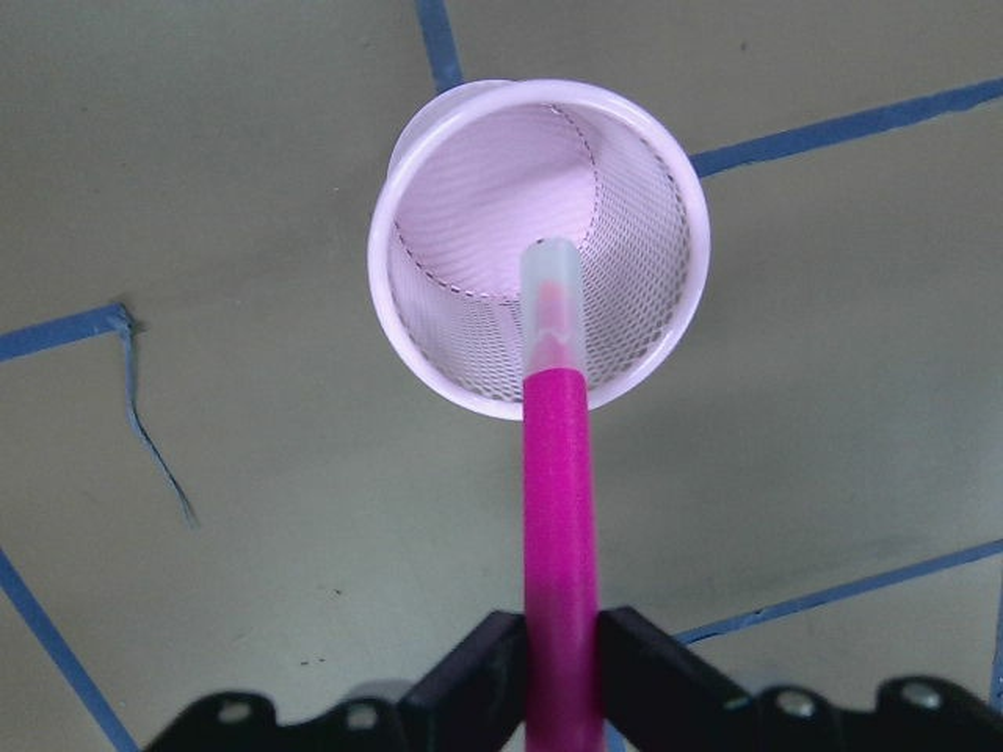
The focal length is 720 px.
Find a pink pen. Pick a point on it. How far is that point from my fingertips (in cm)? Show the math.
Where the fingertips would meet: pixel (559, 643), depth ≈ 16.0 cm
Pink pen: pixel (561, 599), depth ≈ 14.5 cm
Forward = object depth - fingertip depth = 14.5 - 16.0 = -1.5 cm
Right of the fingertips ≈ -0.1 cm
Down from the fingertips ≈ -1.4 cm
Total distance = √(forward² + right² + down²) = √((-1.5)² + (-0.1)² + (-1.4)²) = 2.1 cm
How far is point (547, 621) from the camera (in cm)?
14.4
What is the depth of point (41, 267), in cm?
26.2
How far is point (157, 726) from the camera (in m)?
0.360
